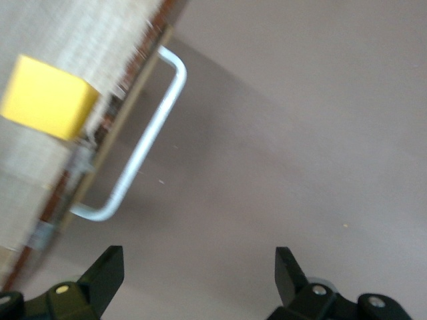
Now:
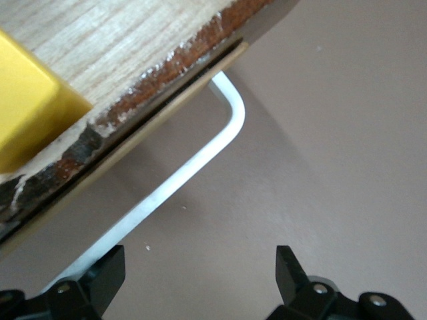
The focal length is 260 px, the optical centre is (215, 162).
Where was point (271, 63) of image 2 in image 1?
[201, 22]
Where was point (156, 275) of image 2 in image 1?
[175, 196]
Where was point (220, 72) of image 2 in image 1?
[163, 47]
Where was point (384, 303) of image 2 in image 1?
on the gripper
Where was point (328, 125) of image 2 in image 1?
[258, 54]
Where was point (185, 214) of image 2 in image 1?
[179, 150]
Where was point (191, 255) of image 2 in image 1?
[193, 175]
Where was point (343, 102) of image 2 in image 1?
[264, 32]
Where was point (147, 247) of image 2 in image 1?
[162, 180]
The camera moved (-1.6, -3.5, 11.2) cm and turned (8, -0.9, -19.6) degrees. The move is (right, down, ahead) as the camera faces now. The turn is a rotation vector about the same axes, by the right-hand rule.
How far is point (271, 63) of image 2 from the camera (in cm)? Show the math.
Match in image 1: (201, 22)
Lens distortion: small
Without the rotation = (201, 22) rotated by (-8, 0.9, 19.6) degrees = (245, 69)
Disparity in x = 245 − 271 = -26 px
Pixels from centre = 245 − 215 = 30 px
Depth = (focal length × move right − pixels from centre × move ahead) ÷ disparity = (260 × (-1.6) − 30 × 11.2) ÷ (-26) = (-416 − 336) ÷ (-26) = -752 ÷ (-26) = 28.9 cm
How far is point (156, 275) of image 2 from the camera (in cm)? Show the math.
Match in image 1: (175, 196)
Lens distortion: small
Without the rotation = (175, 196) rotated by (-8, 0.9, 19.6) degrees = (163, 218)
Disparity in y = 218 − 275 = -57 px
Pixels from centre = 218 − 162 = 56 px
Depth = (focal length × move down − pixels from centre × move ahead) ÷ disparity = (260 × (-3.5) − 56 × 11.2) ÷ (-57) = (-910 − 627.2) ÷ (-57) = -1537.2 ÷ (-57) = 27.0 cm
